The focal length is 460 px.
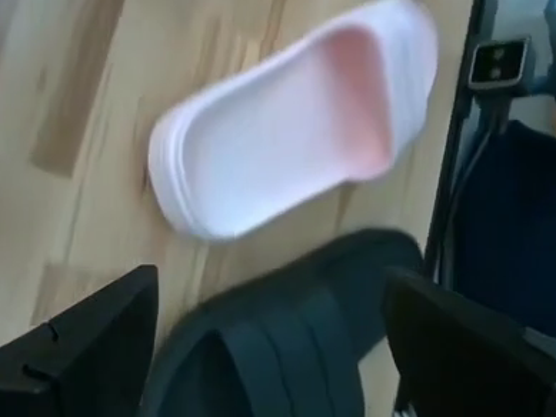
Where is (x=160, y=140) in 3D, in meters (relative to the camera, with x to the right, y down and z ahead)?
(-0.059, -0.034, 0.228)

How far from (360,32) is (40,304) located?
0.232 m

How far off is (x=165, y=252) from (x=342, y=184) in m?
0.151

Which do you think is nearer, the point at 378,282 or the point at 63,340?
the point at 63,340

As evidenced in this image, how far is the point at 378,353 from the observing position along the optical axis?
0.388m

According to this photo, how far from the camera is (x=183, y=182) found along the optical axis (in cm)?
22.0

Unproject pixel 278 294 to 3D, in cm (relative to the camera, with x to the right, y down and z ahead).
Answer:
(-0.1, 4.7, 25.5)

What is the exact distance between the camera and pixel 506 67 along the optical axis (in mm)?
422

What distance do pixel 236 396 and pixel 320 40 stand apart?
0.698 ft

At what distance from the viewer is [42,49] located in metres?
0.198

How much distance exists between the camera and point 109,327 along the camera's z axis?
71 millimetres

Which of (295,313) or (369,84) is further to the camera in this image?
(369,84)

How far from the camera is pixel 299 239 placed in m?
0.317

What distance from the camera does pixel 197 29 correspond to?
0.253 m

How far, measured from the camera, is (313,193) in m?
0.287

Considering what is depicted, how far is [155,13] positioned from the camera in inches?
9.25

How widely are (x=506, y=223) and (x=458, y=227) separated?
0.400 meters

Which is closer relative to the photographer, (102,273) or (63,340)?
(63,340)

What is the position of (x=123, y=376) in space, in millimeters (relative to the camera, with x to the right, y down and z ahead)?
(-27, 30, 79)

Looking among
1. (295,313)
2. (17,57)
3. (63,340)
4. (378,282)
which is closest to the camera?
(63,340)

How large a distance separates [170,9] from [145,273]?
0.617ft

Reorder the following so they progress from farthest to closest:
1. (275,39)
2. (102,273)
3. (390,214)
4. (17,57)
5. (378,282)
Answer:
(390,214)
(378,282)
(275,39)
(102,273)
(17,57)

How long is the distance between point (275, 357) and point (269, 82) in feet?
0.506
